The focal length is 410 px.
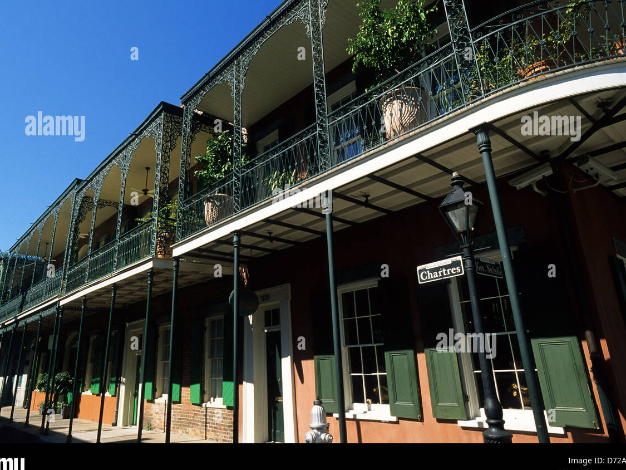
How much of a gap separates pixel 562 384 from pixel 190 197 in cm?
708

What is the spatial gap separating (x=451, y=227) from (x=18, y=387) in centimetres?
2660

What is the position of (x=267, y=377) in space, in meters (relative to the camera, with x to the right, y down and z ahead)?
(-0.95, 2.95, 8.48)

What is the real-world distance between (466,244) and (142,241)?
8.24 m

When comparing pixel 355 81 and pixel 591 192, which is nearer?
pixel 591 192

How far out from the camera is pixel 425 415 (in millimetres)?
5787

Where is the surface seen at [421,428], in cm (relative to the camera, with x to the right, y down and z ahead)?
(151, 269, 579)

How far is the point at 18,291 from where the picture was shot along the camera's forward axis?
19137mm

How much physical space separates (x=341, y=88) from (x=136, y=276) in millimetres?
6406

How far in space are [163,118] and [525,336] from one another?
9163 millimetres

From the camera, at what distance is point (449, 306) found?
19.0ft

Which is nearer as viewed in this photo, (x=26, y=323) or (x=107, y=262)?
(x=107, y=262)

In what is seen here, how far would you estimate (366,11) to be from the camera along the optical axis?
5743mm

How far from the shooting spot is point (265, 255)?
29.1ft

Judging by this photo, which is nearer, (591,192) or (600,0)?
(600,0)

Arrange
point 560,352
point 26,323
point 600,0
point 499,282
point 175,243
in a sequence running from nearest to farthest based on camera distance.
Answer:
1. point 600,0
2. point 560,352
3. point 499,282
4. point 175,243
5. point 26,323

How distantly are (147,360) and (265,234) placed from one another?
6.69 metres

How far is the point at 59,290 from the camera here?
13.7m

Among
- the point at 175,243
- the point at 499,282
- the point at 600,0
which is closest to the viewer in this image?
the point at 600,0

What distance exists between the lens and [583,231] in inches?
199

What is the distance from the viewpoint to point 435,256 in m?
6.06

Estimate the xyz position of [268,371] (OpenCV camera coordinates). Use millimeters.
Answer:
(-932, 2825, 8515)

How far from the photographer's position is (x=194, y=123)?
32.0 ft
